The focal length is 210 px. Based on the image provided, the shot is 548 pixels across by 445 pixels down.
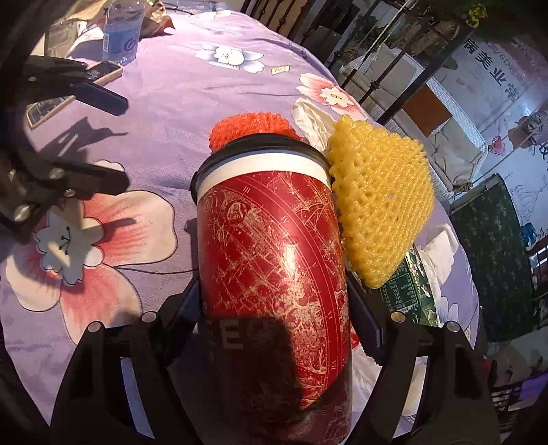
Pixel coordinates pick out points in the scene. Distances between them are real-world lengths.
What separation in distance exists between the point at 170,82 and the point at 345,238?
11.46 inches

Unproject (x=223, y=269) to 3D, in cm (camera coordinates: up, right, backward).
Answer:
(-1.8, -2.0, -7.9)

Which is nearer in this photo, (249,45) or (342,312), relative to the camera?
(342,312)

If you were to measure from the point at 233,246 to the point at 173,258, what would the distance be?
79mm

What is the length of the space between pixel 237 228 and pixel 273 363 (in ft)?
0.177

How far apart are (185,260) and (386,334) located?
0.430 ft

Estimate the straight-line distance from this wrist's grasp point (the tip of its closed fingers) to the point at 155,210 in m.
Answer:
0.105

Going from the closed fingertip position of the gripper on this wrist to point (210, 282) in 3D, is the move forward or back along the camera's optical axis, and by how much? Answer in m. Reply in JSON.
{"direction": "back", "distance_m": 0.047}

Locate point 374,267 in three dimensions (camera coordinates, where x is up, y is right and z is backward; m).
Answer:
(-0.026, 0.057, -0.110)

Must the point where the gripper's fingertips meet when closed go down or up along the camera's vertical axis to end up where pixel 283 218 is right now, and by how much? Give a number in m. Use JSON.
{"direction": "up", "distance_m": 0.038}

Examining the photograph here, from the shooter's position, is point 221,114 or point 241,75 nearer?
point 221,114

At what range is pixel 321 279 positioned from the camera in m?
0.077

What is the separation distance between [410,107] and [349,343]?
1791mm

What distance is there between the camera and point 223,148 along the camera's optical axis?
0.097m

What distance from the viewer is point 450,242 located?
0.162m

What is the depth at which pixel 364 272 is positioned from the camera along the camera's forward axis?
110 millimetres

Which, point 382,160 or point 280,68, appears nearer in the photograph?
point 382,160

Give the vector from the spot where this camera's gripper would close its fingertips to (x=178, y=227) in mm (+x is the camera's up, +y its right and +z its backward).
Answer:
(33, -74, -19)

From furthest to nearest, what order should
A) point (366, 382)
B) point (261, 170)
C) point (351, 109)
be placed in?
point (351, 109)
point (366, 382)
point (261, 170)

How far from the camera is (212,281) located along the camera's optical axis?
0.268 feet

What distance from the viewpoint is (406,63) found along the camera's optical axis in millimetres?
1093

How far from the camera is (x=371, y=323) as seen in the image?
0.071m

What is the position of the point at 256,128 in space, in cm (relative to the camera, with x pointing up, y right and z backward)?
(8.2, -1.6, -17.2)

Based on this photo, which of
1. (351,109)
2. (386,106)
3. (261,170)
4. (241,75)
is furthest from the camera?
(386,106)

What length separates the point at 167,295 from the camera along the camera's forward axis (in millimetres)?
120

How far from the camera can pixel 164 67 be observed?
0.753 feet

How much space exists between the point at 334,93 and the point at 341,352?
0.413 meters
